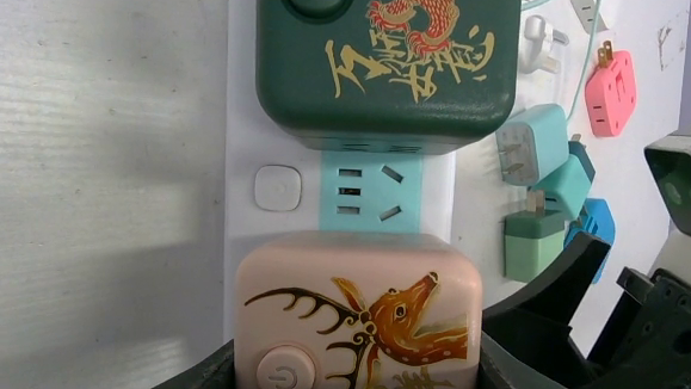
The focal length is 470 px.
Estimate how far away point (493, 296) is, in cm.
31.4
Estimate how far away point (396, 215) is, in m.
0.149
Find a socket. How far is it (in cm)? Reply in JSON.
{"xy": [370, 190], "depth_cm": 14.9}
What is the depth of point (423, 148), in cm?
13.0
